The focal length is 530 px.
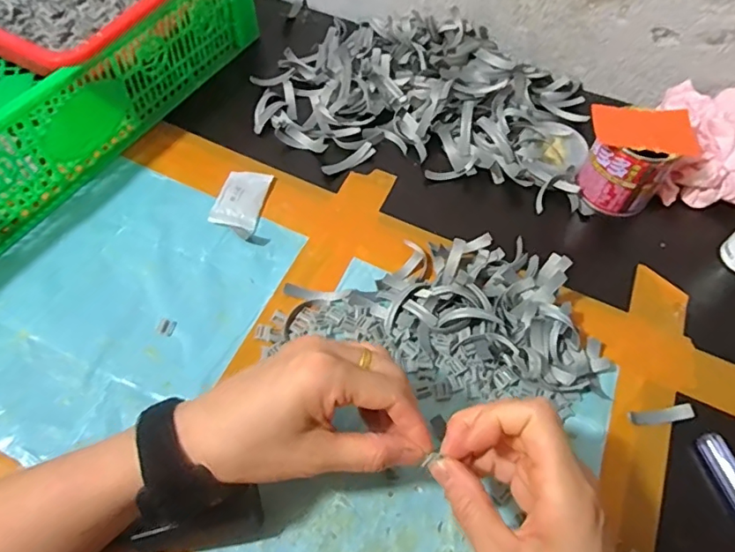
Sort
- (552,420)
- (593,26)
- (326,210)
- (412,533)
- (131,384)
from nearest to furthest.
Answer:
(552,420) < (412,533) < (131,384) < (326,210) < (593,26)

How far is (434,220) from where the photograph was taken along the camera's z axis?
0.473m

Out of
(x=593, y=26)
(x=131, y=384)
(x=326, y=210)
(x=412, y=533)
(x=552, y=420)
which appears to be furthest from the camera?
(x=593, y=26)

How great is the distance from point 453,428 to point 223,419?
4.81 inches

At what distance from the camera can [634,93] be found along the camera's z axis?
1.820ft

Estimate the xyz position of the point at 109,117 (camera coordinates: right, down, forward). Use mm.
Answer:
(-234, -143, 476)

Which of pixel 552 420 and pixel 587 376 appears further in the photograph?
pixel 587 376

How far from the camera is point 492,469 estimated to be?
11.73 inches

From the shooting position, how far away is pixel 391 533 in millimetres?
328

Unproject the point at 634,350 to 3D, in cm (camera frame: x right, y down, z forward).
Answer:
(20.5, 5.7, 40.2)

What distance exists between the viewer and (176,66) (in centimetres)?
52.1

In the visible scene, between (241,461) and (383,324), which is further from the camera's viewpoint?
(383,324)

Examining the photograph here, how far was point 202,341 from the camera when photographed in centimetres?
39.5

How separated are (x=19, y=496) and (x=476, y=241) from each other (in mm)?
353

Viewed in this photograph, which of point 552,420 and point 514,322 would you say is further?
point 514,322

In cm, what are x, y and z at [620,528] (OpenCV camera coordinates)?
(16.3, 16.2, 33.7)

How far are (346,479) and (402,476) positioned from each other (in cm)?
3.7

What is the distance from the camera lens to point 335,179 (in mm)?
490

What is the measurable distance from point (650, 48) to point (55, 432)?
24.03 inches

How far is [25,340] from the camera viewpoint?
38.2cm

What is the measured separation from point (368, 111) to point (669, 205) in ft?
0.967

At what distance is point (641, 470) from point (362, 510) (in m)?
0.190

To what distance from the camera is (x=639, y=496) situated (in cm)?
34.6
